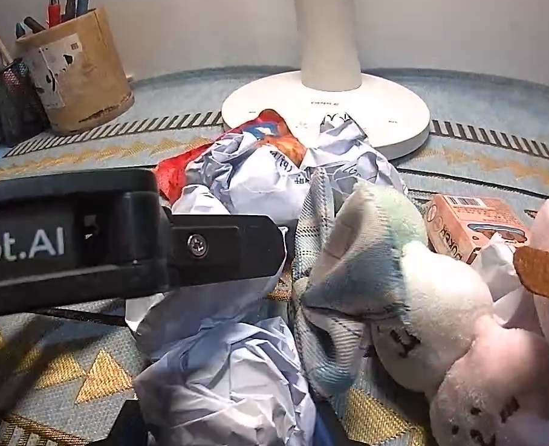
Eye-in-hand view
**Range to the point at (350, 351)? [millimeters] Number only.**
99

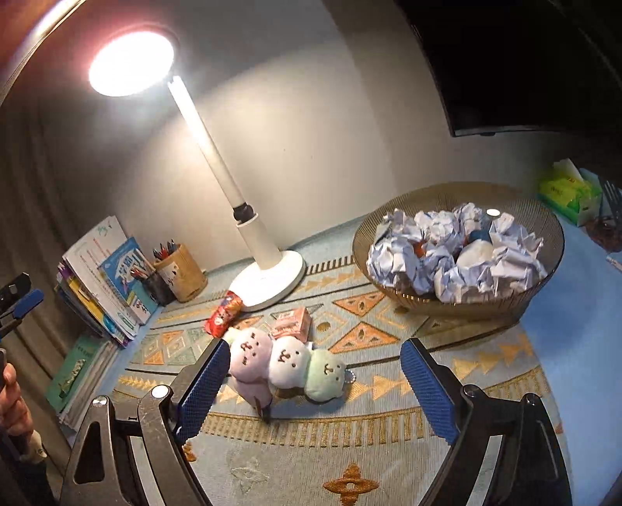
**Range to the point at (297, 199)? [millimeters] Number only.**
445

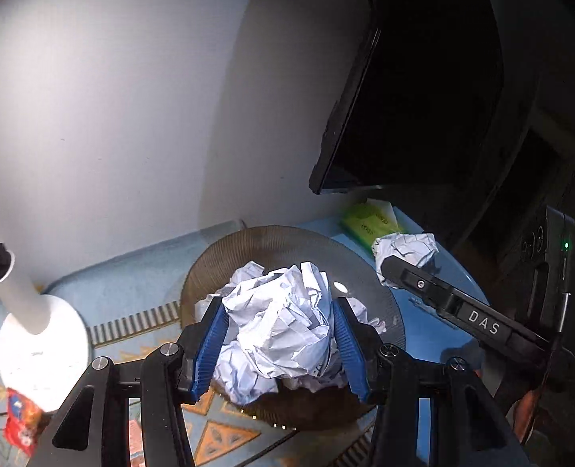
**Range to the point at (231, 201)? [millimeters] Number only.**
353

